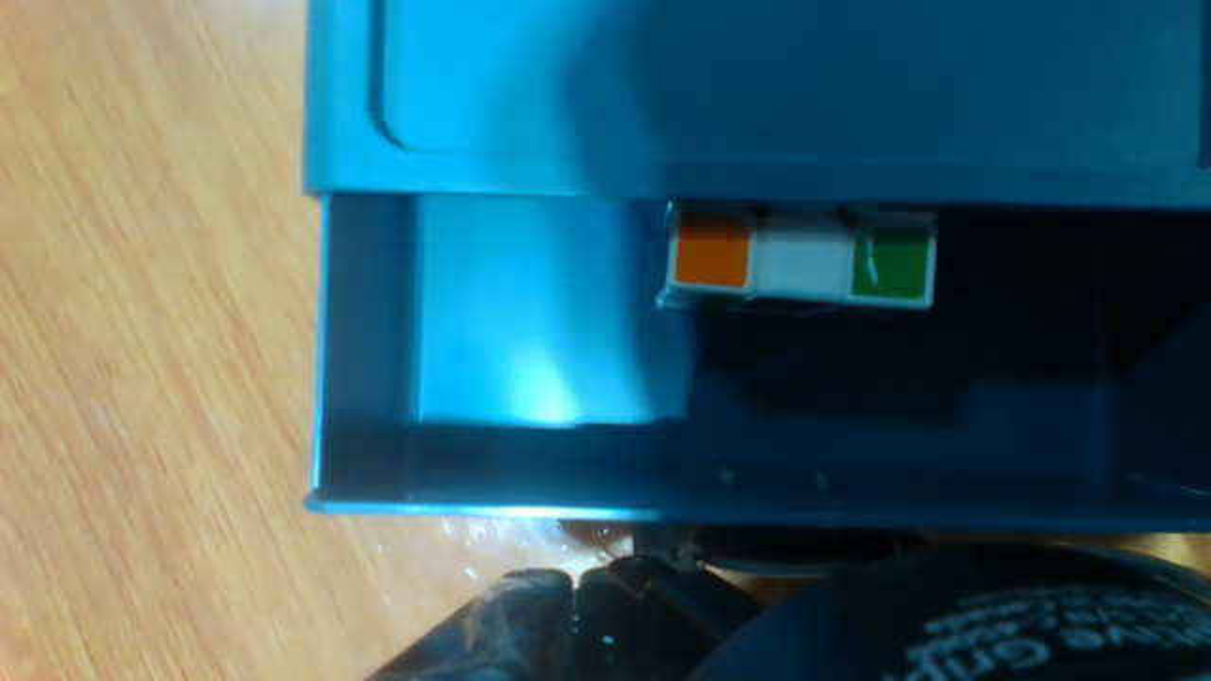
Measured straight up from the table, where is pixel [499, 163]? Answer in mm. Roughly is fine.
75
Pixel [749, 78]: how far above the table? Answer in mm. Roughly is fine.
72
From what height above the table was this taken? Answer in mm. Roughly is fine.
244
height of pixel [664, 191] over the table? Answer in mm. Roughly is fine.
75
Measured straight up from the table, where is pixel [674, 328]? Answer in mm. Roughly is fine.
0
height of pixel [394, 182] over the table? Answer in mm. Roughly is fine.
75
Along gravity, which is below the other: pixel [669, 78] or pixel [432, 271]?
pixel [432, 271]
